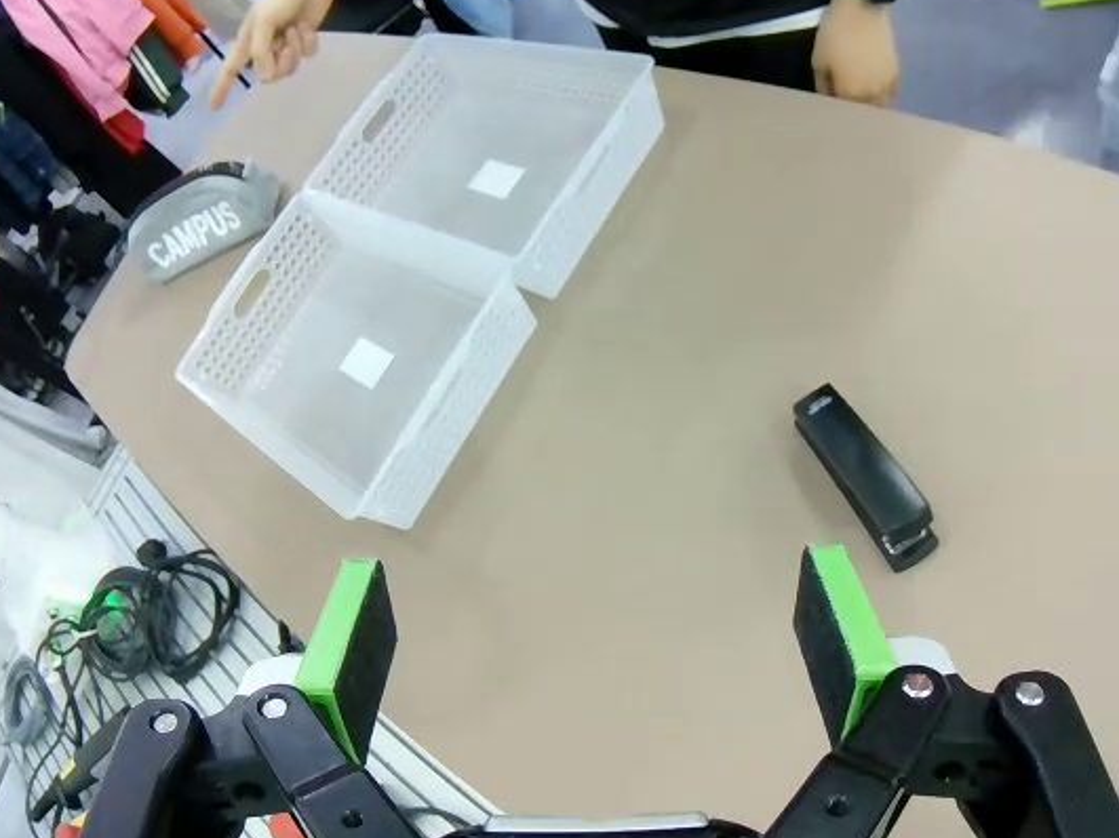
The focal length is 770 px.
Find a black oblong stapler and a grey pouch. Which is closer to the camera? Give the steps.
Black oblong stapler: pixel (865, 470), depth ≈ 40.5 cm
Grey pouch: pixel (218, 207), depth ≈ 78.8 cm
Depths: 40.5 < 78.8
Answer: black oblong stapler
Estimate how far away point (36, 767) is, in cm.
74.9
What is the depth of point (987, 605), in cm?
38.9
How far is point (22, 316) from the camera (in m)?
2.307
